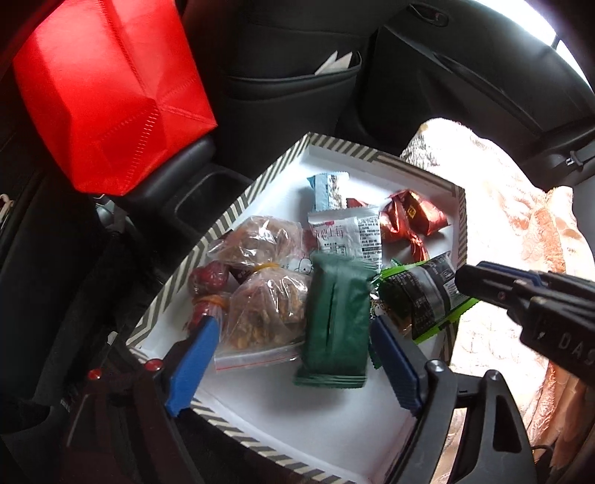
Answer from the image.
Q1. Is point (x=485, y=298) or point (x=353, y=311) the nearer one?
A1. Point (x=485, y=298)

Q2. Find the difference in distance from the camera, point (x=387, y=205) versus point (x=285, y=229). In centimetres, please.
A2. 3.1 cm

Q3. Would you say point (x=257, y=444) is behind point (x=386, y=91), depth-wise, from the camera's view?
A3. No

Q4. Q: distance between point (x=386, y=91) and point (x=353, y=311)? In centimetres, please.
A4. 70.7 cm

